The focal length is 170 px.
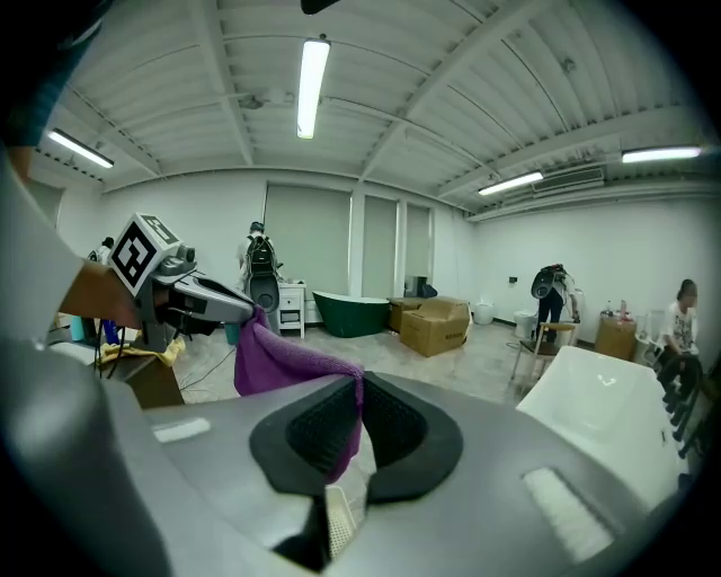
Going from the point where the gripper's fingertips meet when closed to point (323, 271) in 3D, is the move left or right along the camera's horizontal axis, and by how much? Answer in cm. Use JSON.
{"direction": "left", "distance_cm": 64.2}

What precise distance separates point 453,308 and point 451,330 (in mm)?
313

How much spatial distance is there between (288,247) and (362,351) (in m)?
2.209

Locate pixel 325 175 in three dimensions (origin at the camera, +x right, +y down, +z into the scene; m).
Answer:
(-0.629, -2.193, 2.915)

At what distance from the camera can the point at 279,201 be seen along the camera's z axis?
2.822 metres

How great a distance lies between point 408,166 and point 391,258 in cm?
190.1

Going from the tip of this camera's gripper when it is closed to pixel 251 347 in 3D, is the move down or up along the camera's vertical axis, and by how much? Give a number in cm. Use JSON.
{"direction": "down", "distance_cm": 2.4}

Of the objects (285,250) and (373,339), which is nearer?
(373,339)

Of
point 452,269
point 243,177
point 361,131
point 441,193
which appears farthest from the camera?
point 452,269

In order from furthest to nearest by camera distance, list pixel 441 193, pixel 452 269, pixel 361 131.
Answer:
pixel 452 269, pixel 441 193, pixel 361 131

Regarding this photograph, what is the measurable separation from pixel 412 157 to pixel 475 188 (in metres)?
1.832

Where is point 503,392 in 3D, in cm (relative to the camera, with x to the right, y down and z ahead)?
(138.2, 98.9, 118.0)

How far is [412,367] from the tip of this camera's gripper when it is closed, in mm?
1968

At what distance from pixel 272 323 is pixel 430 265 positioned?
3570mm

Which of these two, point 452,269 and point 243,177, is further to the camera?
point 452,269

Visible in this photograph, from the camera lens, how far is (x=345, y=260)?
335.3cm

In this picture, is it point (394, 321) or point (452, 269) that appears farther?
point (452, 269)

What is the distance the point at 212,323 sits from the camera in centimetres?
20.9

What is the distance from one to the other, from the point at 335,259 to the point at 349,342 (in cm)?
160.9

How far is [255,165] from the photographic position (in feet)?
7.370

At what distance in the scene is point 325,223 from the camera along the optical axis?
315.0cm

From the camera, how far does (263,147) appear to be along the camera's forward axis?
2064 millimetres

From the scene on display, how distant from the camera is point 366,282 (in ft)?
11.576

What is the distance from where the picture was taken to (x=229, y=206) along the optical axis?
2413mm

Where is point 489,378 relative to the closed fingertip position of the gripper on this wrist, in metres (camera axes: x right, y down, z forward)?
(1.425, 0.908, 1.339)

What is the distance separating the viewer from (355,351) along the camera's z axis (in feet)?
7.248

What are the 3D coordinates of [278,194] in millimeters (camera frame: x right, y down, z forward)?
(-1476, -1771, 2801)
